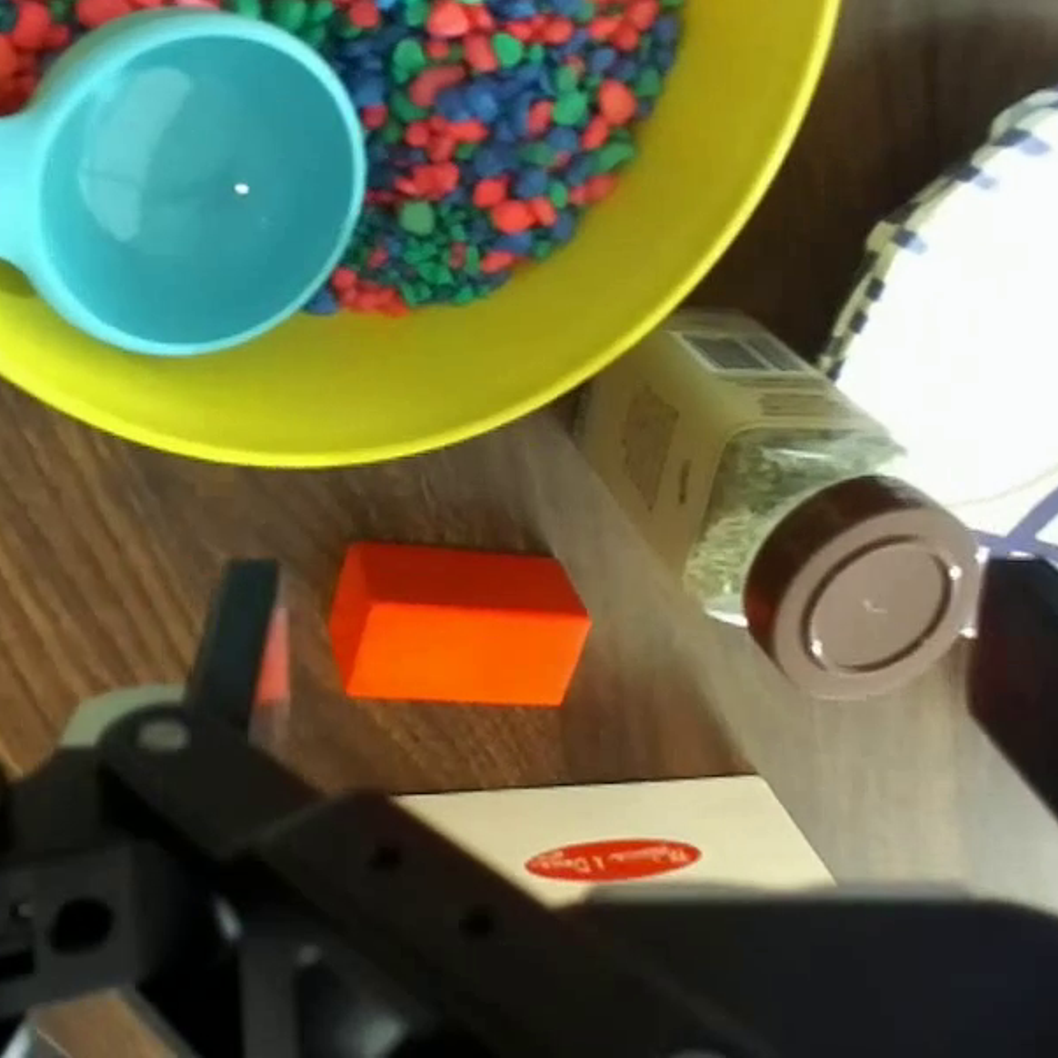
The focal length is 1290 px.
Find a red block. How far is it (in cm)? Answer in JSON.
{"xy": [454, 624], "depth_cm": 31.9}
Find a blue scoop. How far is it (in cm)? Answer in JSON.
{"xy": [166, 190], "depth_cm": 24.1}
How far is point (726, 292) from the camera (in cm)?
32.9
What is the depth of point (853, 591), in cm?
23.9
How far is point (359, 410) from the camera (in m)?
0.26
